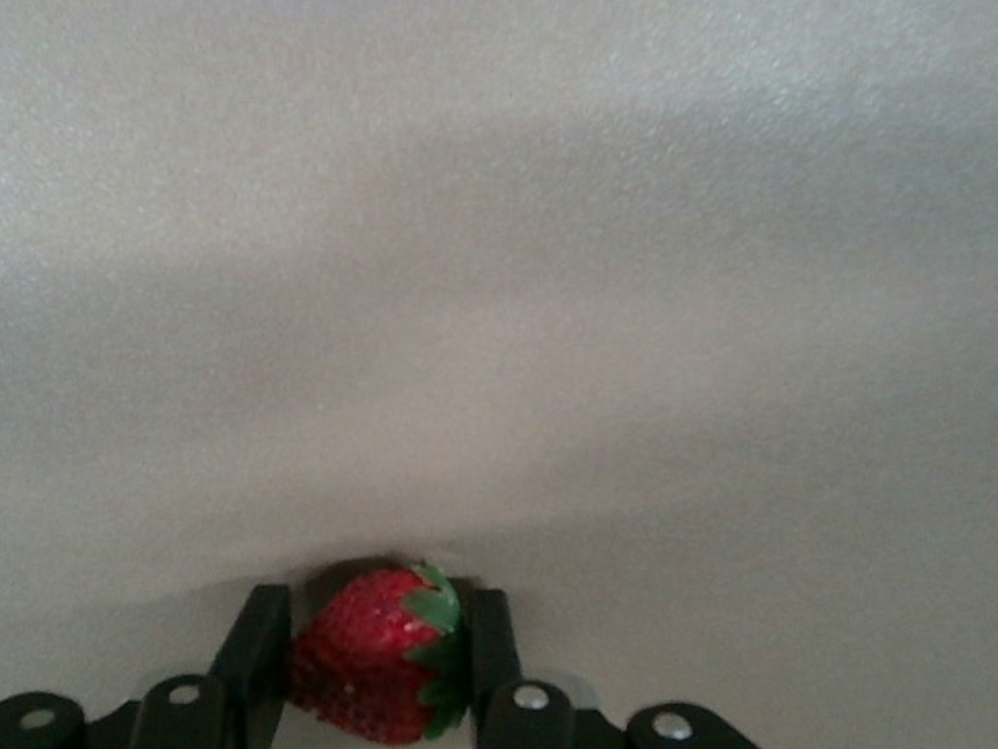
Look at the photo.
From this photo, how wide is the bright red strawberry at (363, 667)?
3 cm, roughly.
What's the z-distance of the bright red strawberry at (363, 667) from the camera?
13 cm or so.
